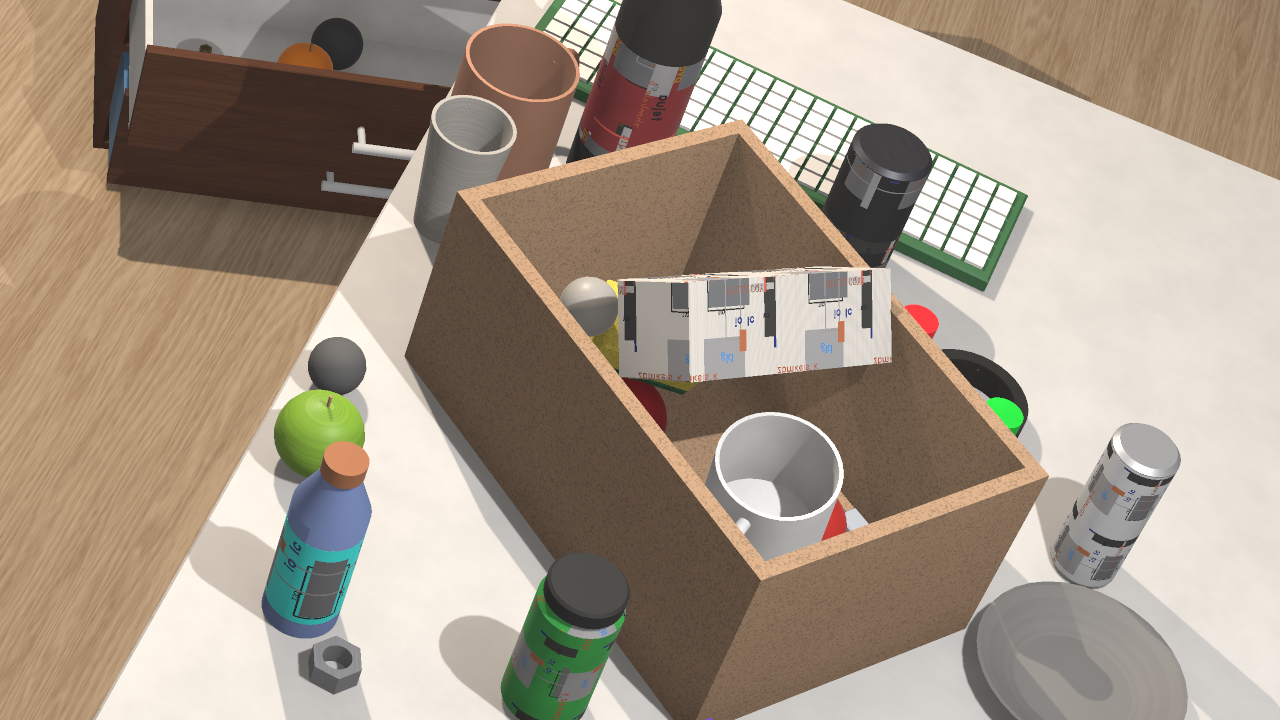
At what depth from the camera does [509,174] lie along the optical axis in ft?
7.92

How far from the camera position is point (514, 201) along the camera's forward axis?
2.20m

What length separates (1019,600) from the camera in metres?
2.26

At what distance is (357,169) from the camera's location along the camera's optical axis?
3245mm

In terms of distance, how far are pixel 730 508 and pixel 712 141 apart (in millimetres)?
323

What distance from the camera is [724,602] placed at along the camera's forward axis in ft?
6.67

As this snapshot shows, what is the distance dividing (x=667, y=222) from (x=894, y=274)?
255mm

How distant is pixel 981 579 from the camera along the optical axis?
2205 millimetres

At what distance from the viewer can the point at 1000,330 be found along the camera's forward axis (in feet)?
8.20

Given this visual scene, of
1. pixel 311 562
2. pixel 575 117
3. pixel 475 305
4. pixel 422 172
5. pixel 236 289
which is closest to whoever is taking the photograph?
pixel 311 562

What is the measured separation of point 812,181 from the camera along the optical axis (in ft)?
8.33

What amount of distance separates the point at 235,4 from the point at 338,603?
1419mm

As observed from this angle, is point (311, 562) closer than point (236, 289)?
Yes

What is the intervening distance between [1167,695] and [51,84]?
66.47 inches

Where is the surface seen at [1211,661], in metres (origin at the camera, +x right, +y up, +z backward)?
(0.427, -0.225, -2.302)

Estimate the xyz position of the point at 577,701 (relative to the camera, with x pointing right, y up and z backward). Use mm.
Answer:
(-42, -228, -2058)

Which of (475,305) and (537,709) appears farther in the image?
(475,305)
